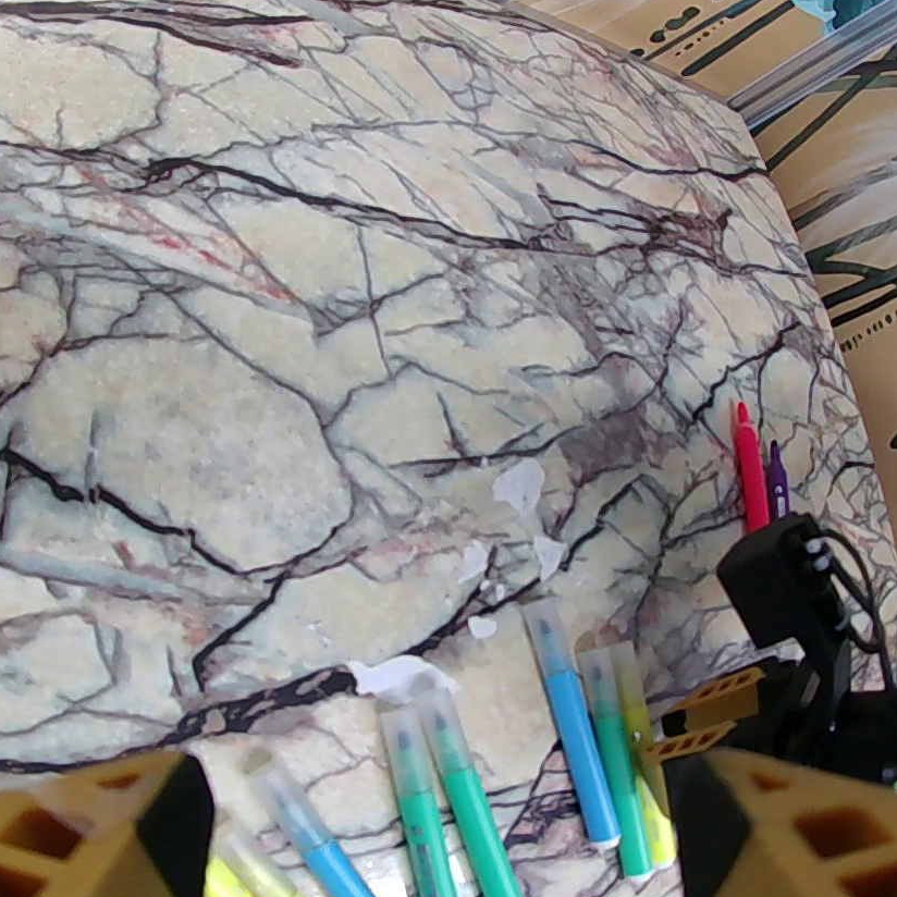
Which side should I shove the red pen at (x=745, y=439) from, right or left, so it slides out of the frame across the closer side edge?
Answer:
Left.
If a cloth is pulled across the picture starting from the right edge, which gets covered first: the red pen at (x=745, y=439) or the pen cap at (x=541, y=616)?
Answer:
The red pen.
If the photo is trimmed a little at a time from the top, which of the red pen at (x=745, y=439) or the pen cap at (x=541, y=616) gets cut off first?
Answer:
The red pen.
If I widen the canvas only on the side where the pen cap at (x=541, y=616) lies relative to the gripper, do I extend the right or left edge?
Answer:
Right.
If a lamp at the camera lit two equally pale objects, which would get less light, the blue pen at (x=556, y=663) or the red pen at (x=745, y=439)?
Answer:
The red pen.
